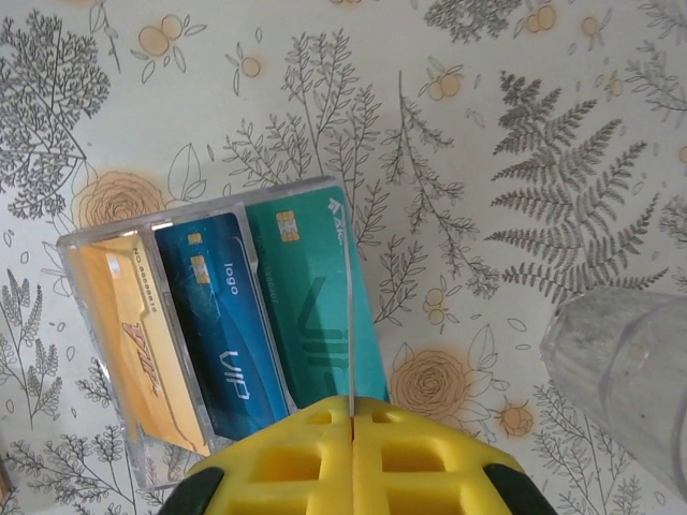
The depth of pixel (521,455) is 23.6 cm.
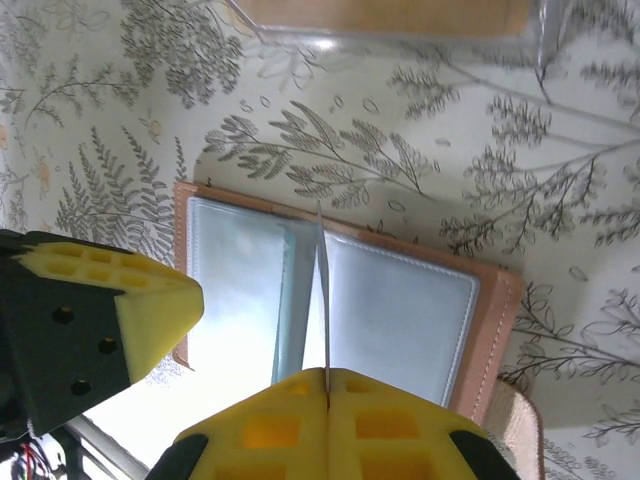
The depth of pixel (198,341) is 20.3 cm.
